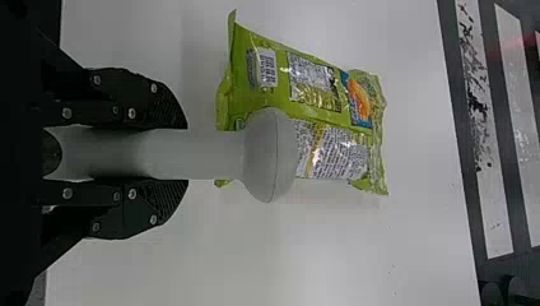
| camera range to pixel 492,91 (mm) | 2335 |
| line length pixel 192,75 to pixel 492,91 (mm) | 2861 |
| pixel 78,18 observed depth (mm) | 233 |
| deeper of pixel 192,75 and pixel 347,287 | pixel 347,287 |
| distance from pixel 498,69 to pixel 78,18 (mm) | 3185 |
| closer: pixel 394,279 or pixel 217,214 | pixel 217,214 |
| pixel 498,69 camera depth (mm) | 2465 |
